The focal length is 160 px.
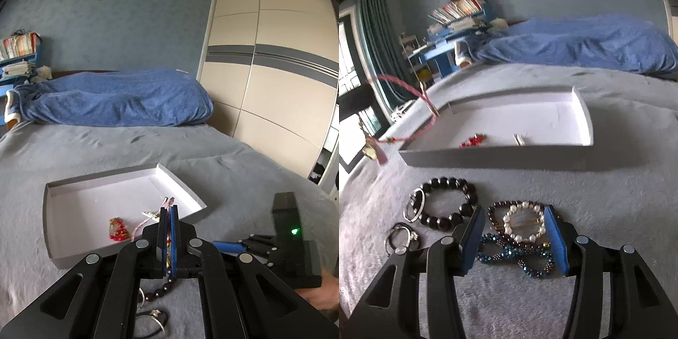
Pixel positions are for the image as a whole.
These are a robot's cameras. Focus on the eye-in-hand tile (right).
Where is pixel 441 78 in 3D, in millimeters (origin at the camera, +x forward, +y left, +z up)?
(1609, 827, 1098)

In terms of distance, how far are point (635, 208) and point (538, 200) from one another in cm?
10.2

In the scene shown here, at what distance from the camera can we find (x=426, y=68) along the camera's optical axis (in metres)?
1.651

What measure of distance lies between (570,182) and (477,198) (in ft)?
0.332

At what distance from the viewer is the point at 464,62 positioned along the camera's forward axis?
82.9 cm

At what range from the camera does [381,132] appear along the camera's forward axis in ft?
5.071

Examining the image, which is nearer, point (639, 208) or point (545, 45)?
point (639, 208)

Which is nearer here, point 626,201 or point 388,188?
point 626,201

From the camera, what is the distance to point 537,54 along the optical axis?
2.292 ft

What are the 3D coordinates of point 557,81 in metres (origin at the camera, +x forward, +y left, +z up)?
(0.404, -0.139, 0.258)

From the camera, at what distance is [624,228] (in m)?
0.111

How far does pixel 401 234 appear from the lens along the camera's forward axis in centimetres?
15.5

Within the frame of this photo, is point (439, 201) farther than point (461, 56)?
No

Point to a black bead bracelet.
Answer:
(449,203)

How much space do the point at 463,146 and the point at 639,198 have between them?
9.30 inches

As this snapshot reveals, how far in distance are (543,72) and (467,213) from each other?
0.567m

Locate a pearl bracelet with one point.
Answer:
[524,222]

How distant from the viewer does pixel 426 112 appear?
43.4cm

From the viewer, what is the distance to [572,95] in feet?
0.877
